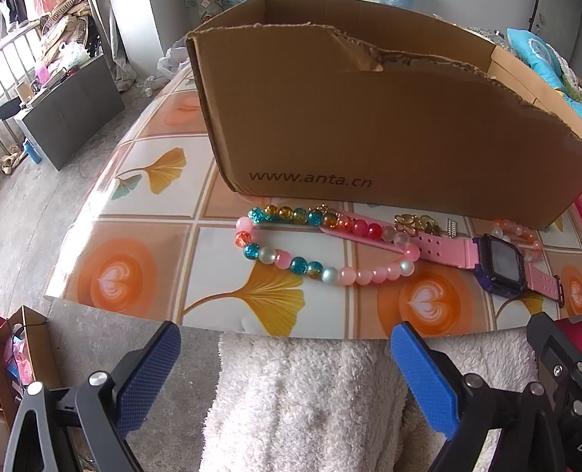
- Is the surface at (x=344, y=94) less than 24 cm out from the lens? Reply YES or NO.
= YES
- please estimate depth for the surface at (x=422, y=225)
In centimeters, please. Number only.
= 16.3
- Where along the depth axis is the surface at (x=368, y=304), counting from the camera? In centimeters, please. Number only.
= 13.7
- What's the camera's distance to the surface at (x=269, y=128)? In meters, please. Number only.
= 0.125
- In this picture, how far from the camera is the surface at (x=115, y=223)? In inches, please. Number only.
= 6.4
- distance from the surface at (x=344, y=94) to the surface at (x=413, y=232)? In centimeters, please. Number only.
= 9.9
